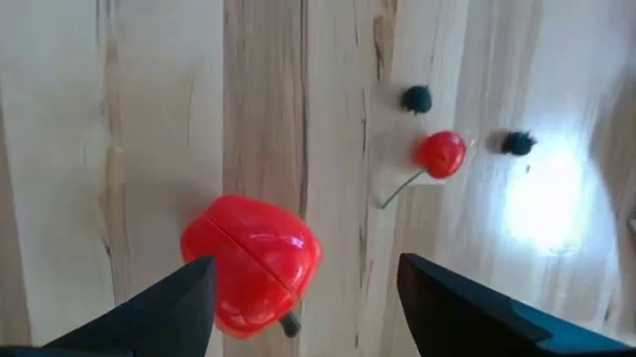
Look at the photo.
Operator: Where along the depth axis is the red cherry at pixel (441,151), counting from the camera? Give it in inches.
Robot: 7.6
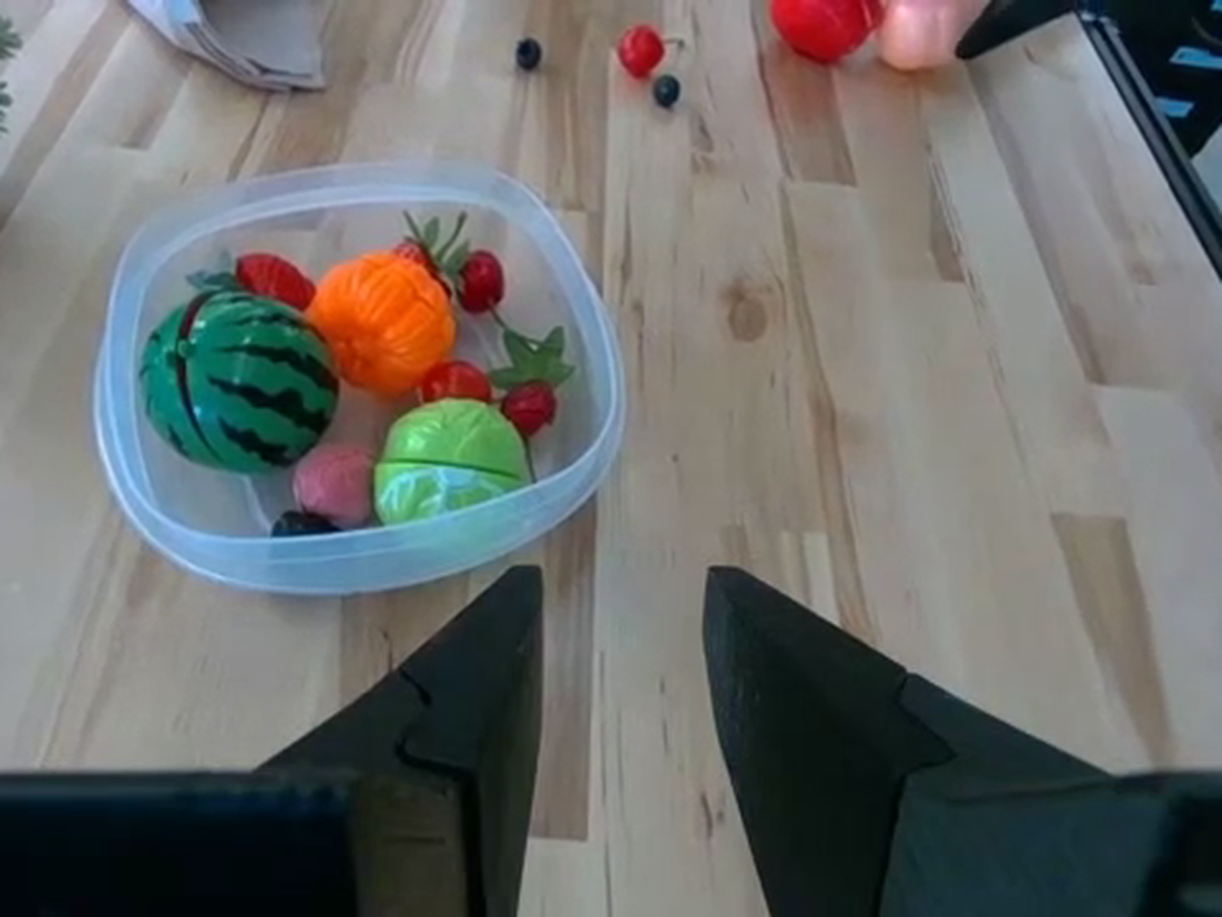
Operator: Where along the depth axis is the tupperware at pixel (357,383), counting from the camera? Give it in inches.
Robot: 12.0
